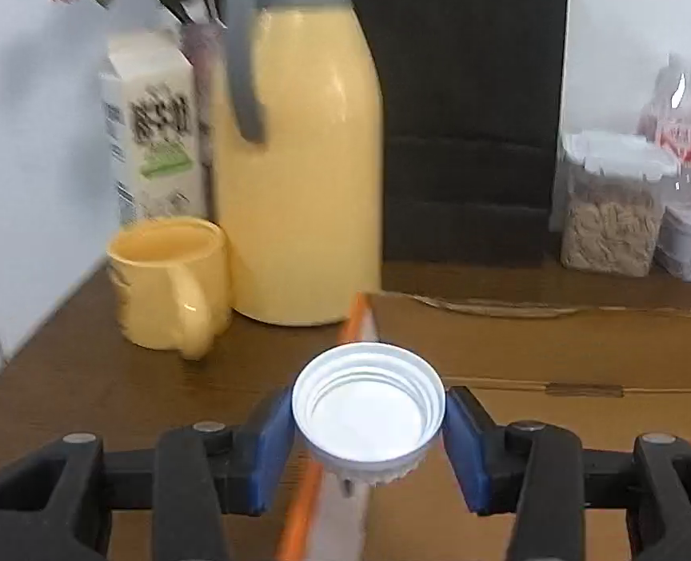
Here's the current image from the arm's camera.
Say which is nearer to the lens: the surface at [213, 284] or the surface at [89, 133].
=> the surface at [213, 284]
which is deeper the surface at [339, 57] or the surface at [386, 93]
=> the surface at [386, 93]
How far does the camera sit from the surface at [256, 395]? In mm, please. Roughly is fine.
=> 417 mm
From the camera's point of view, is the surface at [376, 526] more than 700 mm away?
=> no
What distance separates the surface at [598, 233] from the camera? In mm, please. Roughly is fine.
=> 562 mm
